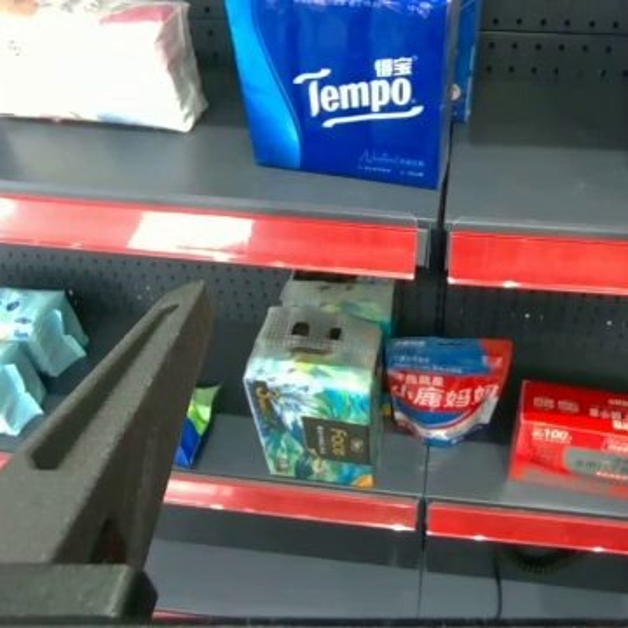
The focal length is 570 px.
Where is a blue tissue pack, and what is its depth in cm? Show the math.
Pixel: (342, 60)
Opposite edges: (243, 94), (450, 94)
Size in pixels = 450 - 243 = 207 px
Real size ≈ 16.0 cm
Depth = focal length * real size / size in pixels = 570 * 16.0 / 207 = 44.1 cm
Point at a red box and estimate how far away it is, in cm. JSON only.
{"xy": [606, 443], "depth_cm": 64.7}
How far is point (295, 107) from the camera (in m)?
0.440
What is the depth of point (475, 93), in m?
0.602
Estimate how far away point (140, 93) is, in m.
0.510
